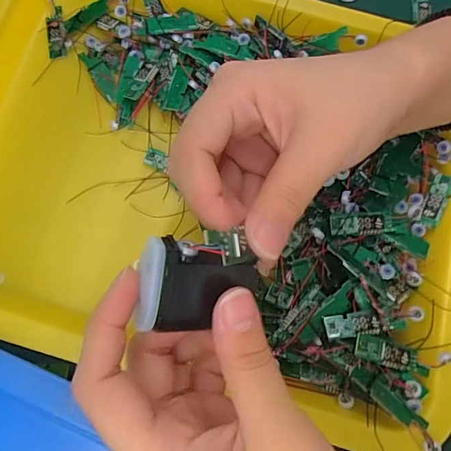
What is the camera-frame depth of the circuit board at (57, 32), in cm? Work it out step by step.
Edges: (54, 6), (60, 57)
Physical size parallel to the image plane ~ 3.7 cm
Size in the image = sqrt((60 - 54)**2 + (57 - 6)**2) = 51 px
Focal length ~ 440 px
Distance from the camera = focal length * physical size / size in the image = 440 * 3.7 / 51 = 31.9 cm
